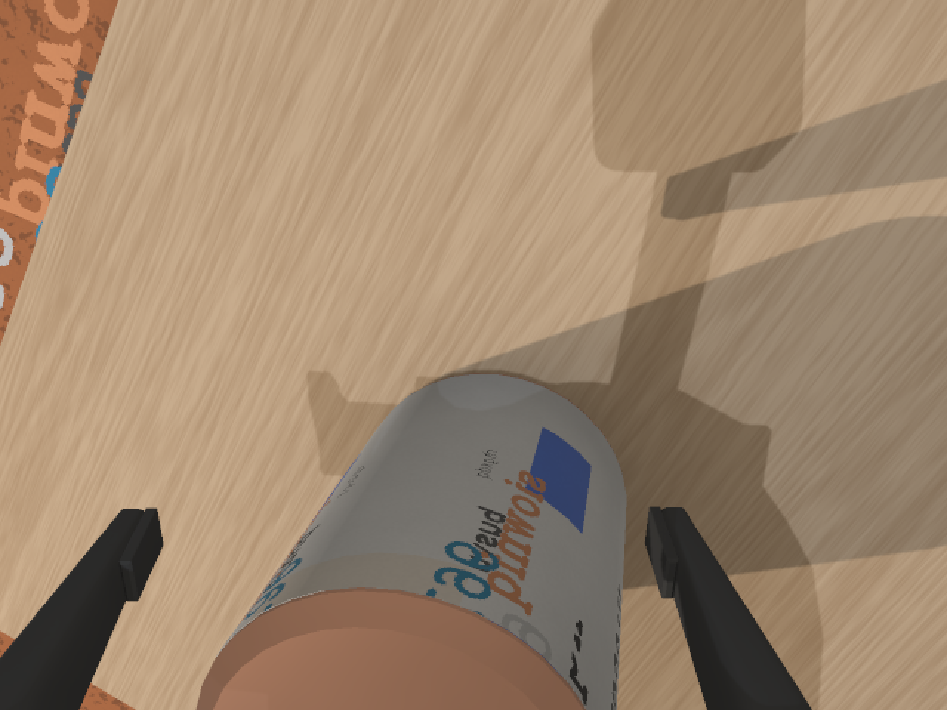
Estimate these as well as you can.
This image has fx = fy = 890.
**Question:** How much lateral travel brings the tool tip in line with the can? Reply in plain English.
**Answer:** Estimate: 0.8 centimeters to the right.

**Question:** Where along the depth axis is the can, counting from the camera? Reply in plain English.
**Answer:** That's 15.0 centimeters.

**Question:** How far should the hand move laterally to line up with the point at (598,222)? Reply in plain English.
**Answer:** 4.5 centimeters to the right, approximately.

